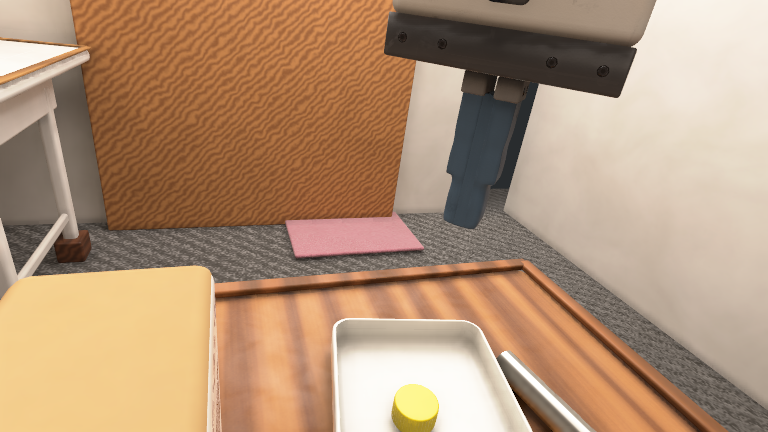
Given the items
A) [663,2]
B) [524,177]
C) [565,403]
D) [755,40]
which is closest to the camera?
[565,403]

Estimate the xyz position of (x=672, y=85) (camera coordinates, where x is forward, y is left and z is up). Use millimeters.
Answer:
(1822, -1273, 576)

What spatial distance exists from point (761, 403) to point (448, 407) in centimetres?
193.0

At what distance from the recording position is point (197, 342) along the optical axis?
155 millimetres

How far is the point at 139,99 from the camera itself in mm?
1823

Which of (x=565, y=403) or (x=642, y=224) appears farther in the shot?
(x=642, y=224)

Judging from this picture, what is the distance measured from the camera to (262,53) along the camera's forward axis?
1.904 metres

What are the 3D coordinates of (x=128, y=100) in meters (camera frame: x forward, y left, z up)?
(1.811, 1.120, 0.506)

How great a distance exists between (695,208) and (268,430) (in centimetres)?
203.5

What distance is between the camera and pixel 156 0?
1688mm

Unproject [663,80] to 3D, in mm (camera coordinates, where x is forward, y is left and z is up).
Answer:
(1859, -1258, 610)

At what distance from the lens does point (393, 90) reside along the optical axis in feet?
7.188

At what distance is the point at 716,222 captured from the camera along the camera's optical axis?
1674 millimetres

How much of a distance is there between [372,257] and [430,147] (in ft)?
2.702

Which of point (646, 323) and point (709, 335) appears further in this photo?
point (646, 323)

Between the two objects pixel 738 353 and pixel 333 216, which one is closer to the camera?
pixel 738 353

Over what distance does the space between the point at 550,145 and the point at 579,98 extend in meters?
0.320

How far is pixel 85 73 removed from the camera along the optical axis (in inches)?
67.60

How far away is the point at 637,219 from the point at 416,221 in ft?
3.898

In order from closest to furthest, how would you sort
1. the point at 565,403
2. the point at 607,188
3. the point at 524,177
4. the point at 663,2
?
the point at 565,403
the point at 663,2
the point at 607,188
the point at 524,177

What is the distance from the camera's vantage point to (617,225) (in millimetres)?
2099

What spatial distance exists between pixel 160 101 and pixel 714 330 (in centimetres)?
255.9

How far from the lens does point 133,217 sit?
80.22 inches
